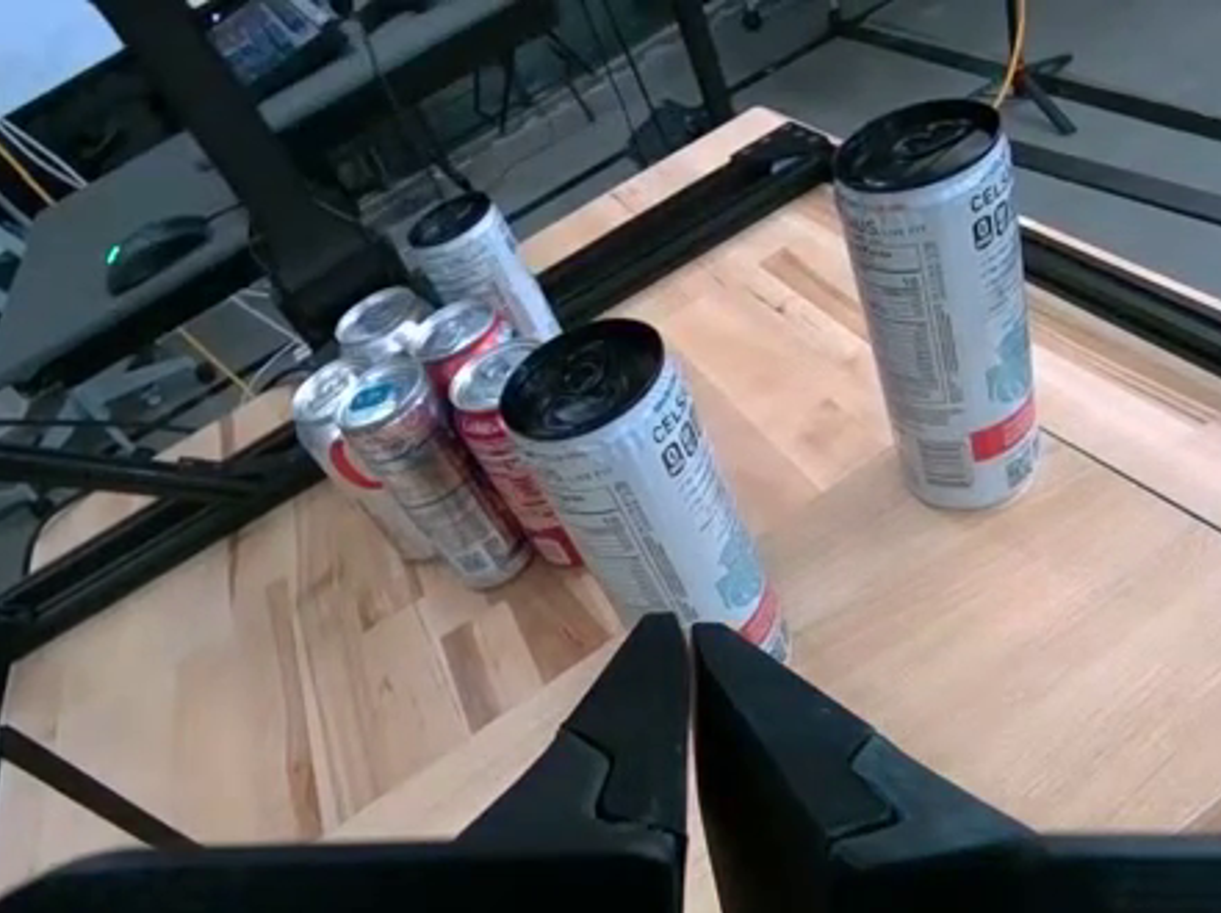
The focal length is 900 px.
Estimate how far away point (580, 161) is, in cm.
307.7
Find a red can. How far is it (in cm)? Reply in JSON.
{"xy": [477, 385], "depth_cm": 45.0}
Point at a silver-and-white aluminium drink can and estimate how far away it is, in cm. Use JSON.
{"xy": [926, 181], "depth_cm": 28.2}
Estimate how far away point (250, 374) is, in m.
2.804
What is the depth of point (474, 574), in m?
0.517
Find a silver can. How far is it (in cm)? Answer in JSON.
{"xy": [330, 385], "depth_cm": 50.9}
